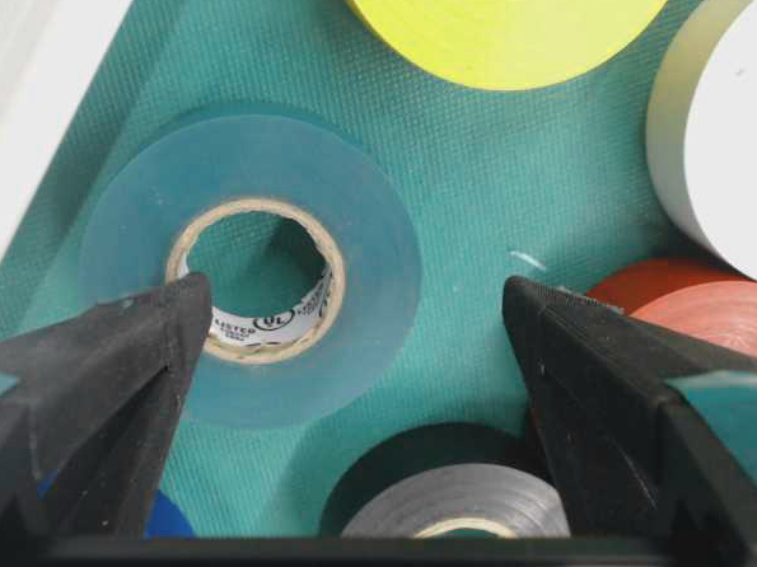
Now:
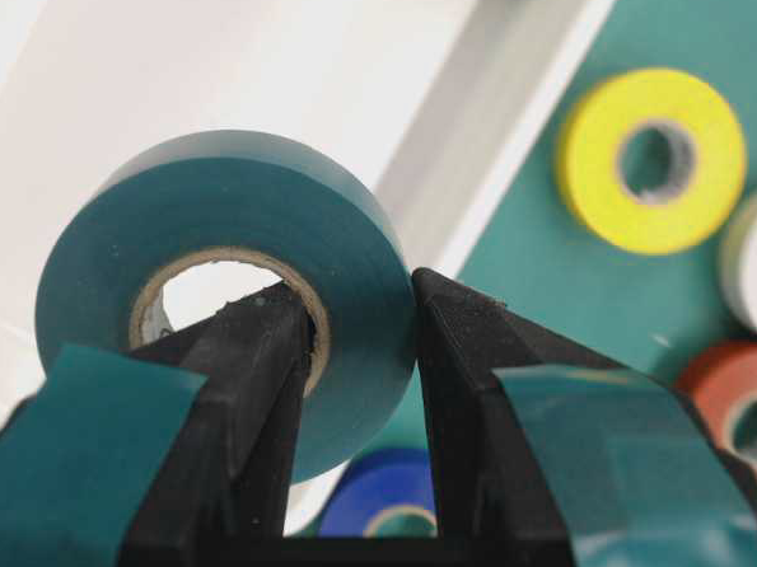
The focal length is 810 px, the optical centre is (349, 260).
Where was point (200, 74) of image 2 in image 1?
out of view
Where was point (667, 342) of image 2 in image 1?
[539, 263]
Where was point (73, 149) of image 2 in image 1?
out of view
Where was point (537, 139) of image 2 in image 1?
out of view
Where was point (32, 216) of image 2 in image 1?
out of view
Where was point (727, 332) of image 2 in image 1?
[652, 244]
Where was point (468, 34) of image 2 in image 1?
out of view
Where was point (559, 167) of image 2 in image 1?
out of view
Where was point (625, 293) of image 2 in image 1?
[465, 172]
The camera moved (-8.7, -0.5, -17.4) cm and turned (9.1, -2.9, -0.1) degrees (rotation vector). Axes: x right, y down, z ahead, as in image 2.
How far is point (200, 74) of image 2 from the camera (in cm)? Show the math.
Same point in image 1: out of view, so can't triangulate
Depth ≈ 33.6 cm
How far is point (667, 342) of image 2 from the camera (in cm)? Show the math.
Same point in image 1: (539, 263)
Lens distortion: small
With the camera's turn undone = (539, 263) rotated by (-9.1, 2.9, 0.1) degrees = (586, 394)
Parallax in x = 586 − 667 = -81 px
Pixels from centre = 586 − 349 = 237 px
Depth = (focal length × move right − pixels from centre × move ahead) ÷ parallax = (810 × (-8.7) − 237 × (-17.4)) ÷ (-81) = (-7047 − (-4123.8)) ÷ (-81) = -2923.2 ÷ (-81) = 36.1 cm
